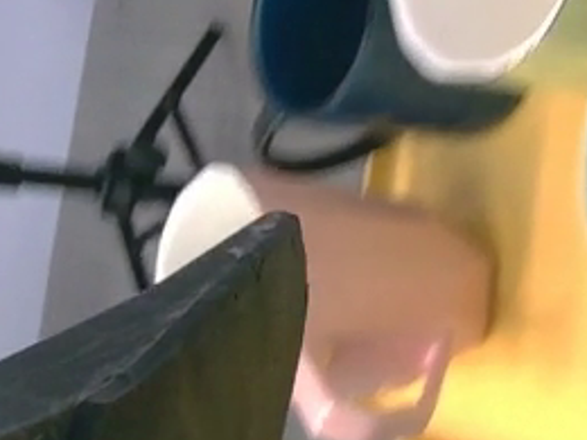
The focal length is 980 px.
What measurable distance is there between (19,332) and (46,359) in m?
0.856

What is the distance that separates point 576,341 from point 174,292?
0.264 metres

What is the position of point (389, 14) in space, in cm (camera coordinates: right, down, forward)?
(3.3, -7.1, 33.5)

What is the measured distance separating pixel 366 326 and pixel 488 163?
100 millimetres

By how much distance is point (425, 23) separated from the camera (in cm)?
26.7

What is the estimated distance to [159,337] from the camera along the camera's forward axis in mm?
103

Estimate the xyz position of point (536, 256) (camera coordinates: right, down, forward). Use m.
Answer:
(0.094, 0.015, 0.374)

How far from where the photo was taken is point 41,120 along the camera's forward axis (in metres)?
0.881

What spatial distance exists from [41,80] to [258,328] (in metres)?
0.785

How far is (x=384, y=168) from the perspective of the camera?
1.503 ft

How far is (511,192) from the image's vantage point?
15.29 inches

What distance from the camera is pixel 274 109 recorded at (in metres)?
0.389

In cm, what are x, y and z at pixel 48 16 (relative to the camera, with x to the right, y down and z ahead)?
(-19.8, -17.3, 87.5)

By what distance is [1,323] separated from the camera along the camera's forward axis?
91.9 cm

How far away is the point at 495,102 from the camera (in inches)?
14.97

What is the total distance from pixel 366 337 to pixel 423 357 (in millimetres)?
31

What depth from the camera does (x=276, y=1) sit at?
1.312 ft

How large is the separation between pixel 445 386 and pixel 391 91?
0.133 metres
